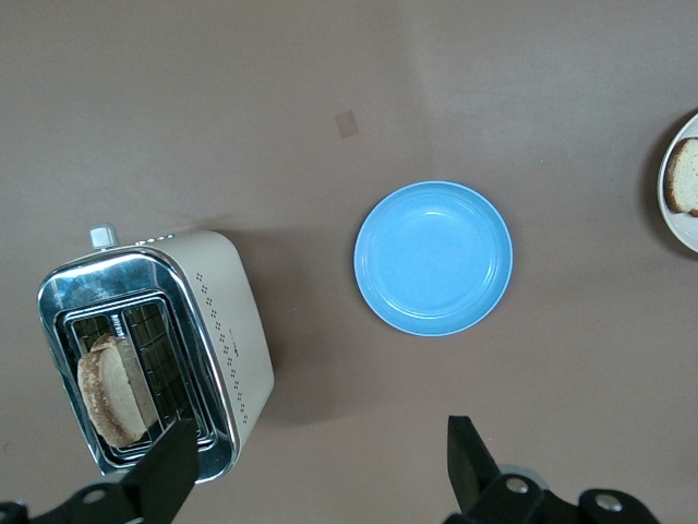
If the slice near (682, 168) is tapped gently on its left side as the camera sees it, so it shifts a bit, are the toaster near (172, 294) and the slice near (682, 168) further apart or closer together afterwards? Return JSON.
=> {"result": "further apart"}
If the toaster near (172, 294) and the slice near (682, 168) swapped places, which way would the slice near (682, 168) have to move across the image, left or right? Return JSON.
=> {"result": "left"}
